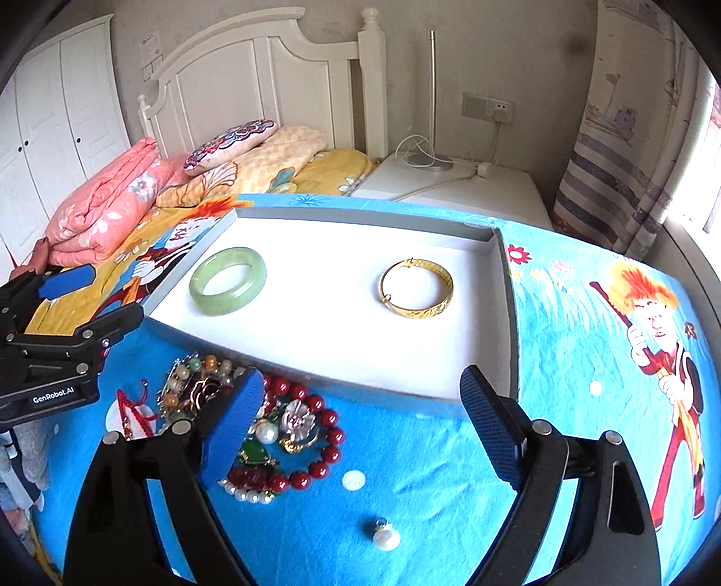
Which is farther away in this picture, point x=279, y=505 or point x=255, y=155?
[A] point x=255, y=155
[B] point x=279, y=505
[A] point x=255, y=155

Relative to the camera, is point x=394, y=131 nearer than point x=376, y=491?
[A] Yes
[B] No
[B] No

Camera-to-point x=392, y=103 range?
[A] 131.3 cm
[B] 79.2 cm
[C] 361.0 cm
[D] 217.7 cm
[B] 79.2 cm

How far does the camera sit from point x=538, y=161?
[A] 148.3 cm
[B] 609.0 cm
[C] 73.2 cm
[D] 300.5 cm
[C] 73.2 cm

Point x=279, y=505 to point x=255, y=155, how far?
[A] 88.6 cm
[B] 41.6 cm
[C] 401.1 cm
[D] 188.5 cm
[A] 88.6 cm

